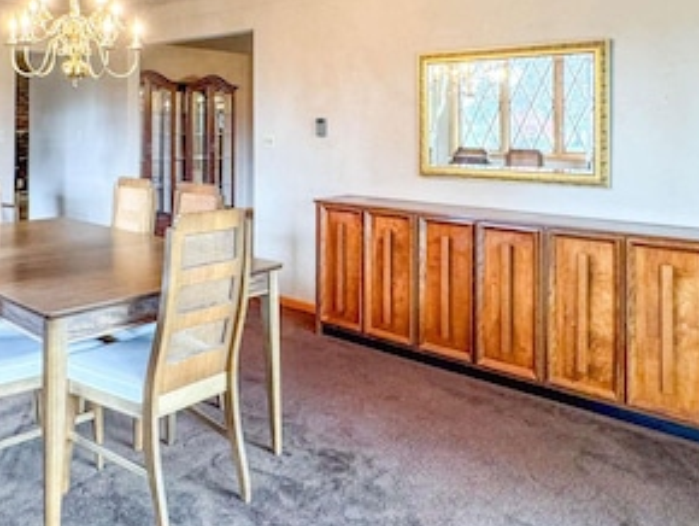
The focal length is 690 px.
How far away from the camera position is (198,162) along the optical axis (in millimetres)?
6603

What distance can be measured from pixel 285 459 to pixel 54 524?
1004mm

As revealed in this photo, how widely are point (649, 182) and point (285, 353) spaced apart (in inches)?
84.8

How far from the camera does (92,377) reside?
2324 millimetres

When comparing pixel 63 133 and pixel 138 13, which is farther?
pixel 63 133

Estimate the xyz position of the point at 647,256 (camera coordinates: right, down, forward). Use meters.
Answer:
(1.28, -0.06, 3.26)

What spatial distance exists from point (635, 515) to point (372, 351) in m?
1.84

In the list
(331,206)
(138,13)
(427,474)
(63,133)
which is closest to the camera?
(427,474)

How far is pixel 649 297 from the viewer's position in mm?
3277

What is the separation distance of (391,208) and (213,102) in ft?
10.8

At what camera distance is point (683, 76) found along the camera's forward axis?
3.42 metres

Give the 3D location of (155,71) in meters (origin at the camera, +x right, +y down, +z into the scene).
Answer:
(-1.87, -1.84, 6.25)

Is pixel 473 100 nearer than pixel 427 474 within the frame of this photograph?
No

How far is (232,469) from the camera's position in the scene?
2.75 meters

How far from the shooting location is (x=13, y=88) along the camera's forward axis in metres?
5.70

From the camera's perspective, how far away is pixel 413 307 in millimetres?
4026

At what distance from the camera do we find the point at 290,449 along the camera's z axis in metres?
2.95

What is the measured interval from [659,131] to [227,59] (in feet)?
15.7

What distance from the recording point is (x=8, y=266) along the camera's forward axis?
2609 millimetres

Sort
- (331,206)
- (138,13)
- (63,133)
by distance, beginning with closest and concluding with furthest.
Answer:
(331,206), (138,13), (63,133)

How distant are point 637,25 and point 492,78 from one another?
0.78m

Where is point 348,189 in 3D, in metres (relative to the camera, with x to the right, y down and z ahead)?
(-0.03, -0.53, 4.75)

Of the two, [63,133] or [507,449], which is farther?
[63,133]
